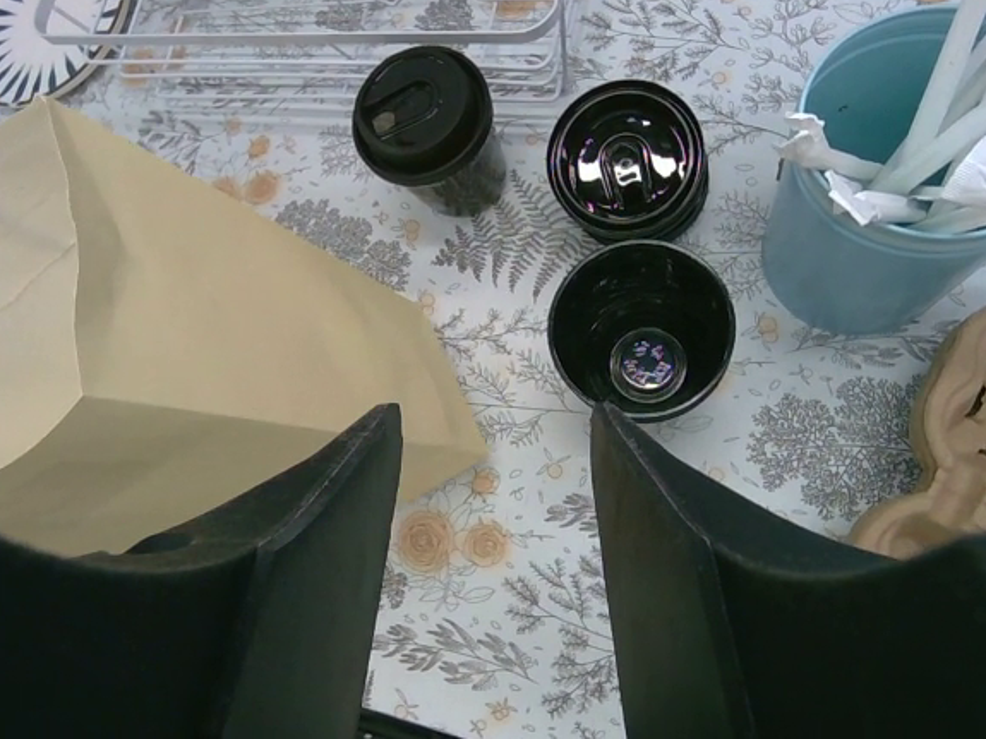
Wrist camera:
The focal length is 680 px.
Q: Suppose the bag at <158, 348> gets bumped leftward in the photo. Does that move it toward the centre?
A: No
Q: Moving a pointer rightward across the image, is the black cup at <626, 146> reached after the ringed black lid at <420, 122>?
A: Yes
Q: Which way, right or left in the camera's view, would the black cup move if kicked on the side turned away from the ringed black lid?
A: Left
